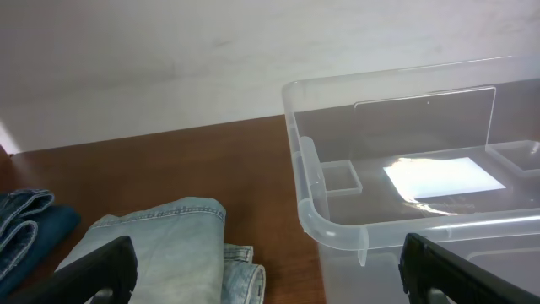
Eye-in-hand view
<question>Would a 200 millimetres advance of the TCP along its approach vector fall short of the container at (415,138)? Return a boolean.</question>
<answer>true</answer>
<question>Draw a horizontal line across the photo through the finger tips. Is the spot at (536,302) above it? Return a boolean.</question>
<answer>false</answer>
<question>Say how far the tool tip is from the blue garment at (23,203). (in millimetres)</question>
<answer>357 millimetres</answer>
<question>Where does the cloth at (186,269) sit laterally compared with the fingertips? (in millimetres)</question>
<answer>76 millimetres left</answer>
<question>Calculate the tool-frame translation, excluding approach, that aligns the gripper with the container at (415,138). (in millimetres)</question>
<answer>209 millimetres right and 82 millimetres down</answer>
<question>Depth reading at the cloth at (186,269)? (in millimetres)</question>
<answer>248 millimetres</answer>
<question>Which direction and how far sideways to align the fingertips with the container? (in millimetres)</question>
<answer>209 millimetres right</answer>
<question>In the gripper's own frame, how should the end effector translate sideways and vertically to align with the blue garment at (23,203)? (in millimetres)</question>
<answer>284 millimetres left and 116 millimetres down</answer>
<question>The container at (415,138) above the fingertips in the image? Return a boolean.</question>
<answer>true</answer>
